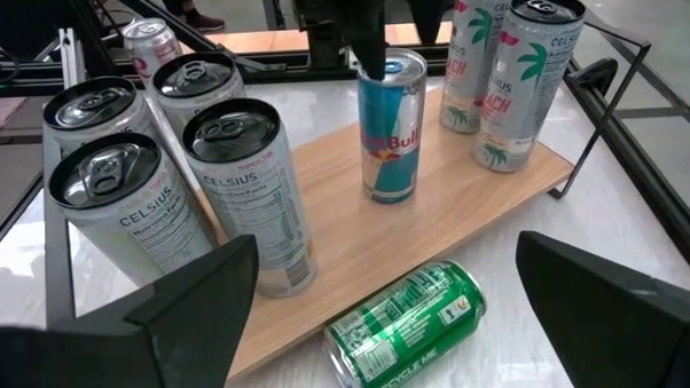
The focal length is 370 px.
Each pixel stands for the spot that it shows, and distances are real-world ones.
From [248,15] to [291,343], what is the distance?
2634mm

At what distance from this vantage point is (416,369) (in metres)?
0.26

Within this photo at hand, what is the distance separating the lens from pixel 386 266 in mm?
316

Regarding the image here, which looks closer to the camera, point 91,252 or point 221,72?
point 221,72

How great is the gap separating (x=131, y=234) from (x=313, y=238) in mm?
172

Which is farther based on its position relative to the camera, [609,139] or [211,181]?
[609,139]

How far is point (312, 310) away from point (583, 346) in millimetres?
235

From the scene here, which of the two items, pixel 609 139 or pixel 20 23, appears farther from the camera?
pixel 20 23

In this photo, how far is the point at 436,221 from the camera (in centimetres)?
34.4

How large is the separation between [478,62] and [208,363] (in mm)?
352

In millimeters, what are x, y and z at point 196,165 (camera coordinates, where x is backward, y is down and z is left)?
(-197, -15, 79)

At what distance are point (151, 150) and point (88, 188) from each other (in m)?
0.04

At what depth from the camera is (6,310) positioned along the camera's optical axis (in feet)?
1.19

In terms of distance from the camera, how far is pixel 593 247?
14.33 inches

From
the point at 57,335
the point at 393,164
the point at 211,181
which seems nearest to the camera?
the point at 57,335

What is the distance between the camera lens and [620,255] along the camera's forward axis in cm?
35.6

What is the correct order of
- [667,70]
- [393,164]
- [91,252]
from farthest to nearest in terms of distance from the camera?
[667,70] > [91,252] > [393,164]

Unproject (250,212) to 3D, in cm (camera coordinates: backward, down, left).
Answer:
(-21.8, 1.1, 5.6)

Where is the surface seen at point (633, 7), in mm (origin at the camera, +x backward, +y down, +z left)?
(-2475, -1279, -1976)

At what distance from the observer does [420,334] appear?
260 millimetres

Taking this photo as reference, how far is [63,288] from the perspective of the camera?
168 millimetres

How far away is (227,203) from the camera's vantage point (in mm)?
211

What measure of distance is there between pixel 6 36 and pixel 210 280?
2830 millimetres
